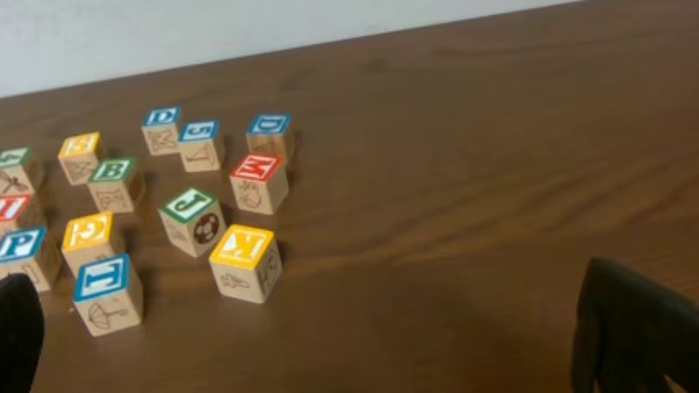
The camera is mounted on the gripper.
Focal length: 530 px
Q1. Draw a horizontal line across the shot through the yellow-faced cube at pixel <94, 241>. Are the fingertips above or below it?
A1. below

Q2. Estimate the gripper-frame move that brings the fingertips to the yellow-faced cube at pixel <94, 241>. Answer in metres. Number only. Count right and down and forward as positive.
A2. (-0.129, 0.134, 0.198)

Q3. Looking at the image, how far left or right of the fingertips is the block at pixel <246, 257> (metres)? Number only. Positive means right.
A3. -0.030

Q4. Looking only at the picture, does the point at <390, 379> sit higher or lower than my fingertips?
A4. lower

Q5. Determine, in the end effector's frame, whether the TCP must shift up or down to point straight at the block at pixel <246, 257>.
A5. down

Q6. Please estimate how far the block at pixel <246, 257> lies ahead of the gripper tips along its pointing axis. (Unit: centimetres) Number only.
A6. 17.0

